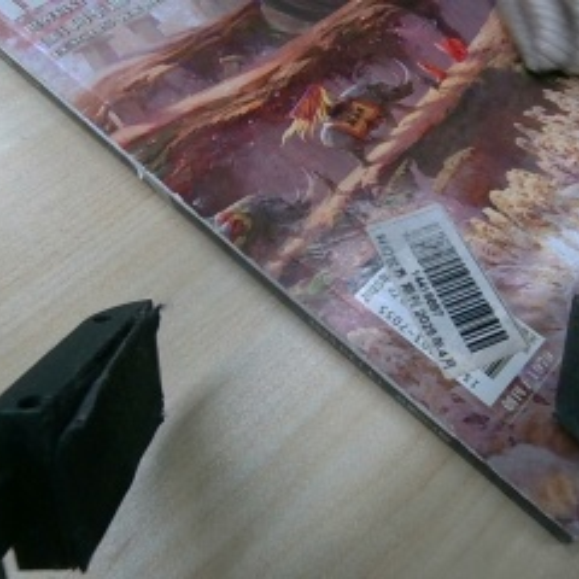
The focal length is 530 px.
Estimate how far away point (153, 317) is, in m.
0.09
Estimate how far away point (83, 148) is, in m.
0.15
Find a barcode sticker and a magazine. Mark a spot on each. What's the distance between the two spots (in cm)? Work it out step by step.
Barcode sticker: at (452, 300), depth ~ 11.1 cm
Magazine: at (440, 189), depth ~ 12.6 cm
Gap across the image ~ 2.6 cm
Depth gap = 12.6 - 11.1 = 1.5 cm
Straight-line distance = sqrt(gap across the image**2 + depth gap**2) = sqrt(2.6**2 + 1.5**2) = 3.0 cm
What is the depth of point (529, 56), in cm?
14.8
